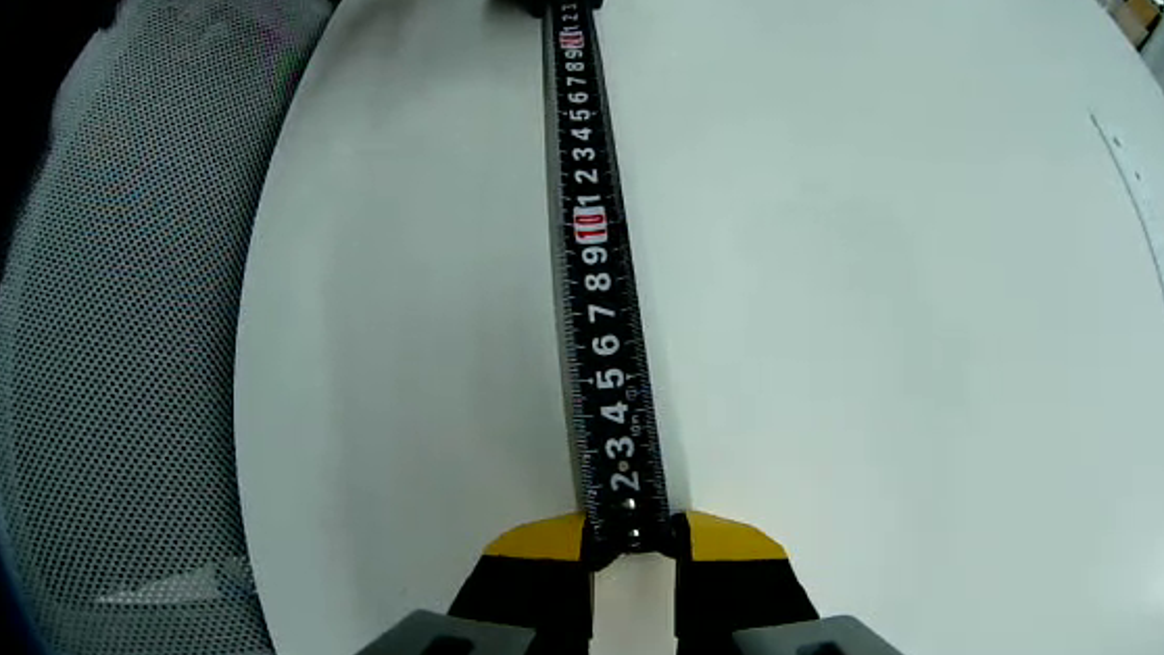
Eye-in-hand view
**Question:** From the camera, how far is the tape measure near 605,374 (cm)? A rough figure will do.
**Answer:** It's roughly 12cm from the lens.

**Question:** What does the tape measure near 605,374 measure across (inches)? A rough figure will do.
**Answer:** Maybe 1in.

